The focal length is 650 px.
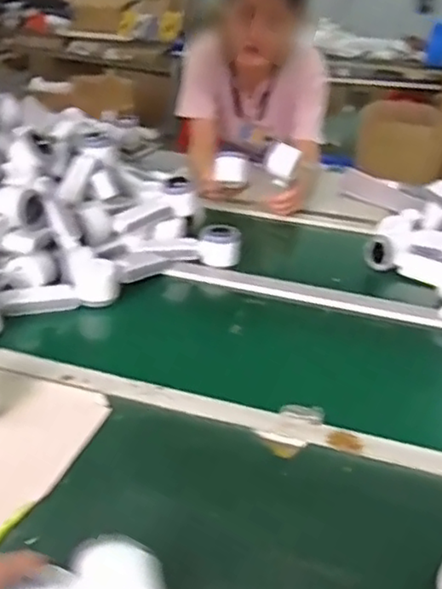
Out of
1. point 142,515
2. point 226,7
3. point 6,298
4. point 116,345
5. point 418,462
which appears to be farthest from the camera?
point 226,7

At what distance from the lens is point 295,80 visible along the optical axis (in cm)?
167.9

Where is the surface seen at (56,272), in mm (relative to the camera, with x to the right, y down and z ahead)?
(-246, -30, 963)

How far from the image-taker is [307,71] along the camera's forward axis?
1.667 metres

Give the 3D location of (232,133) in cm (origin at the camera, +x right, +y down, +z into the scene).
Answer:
(2.8, -42.0, 177.8)

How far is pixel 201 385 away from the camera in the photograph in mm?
1009

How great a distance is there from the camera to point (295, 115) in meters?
1.706

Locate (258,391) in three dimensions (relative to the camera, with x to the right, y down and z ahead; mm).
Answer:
(58, 157, 1022)

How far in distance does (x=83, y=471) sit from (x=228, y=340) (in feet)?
1.374

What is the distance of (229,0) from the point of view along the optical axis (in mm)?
1530

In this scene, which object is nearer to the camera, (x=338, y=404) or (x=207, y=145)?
(x=338, y=404)

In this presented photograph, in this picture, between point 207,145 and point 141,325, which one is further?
point 207,145

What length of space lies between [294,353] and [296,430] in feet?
1.040

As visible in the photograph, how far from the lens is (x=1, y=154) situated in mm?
1109

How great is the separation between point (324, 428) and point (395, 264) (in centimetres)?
50.7

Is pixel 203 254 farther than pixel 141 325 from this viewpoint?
Yes

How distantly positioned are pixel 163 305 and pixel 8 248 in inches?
9.53

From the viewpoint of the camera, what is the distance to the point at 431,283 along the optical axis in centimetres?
106.0

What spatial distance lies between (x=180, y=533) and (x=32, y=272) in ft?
1.655

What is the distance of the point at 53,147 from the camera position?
1.135m

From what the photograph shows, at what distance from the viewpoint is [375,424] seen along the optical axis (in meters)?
1.040

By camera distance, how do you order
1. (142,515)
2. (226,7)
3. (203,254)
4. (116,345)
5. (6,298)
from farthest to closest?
(226,7), (203,254), (116,345), (6,298), (142,515)

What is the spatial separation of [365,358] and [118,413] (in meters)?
0.467
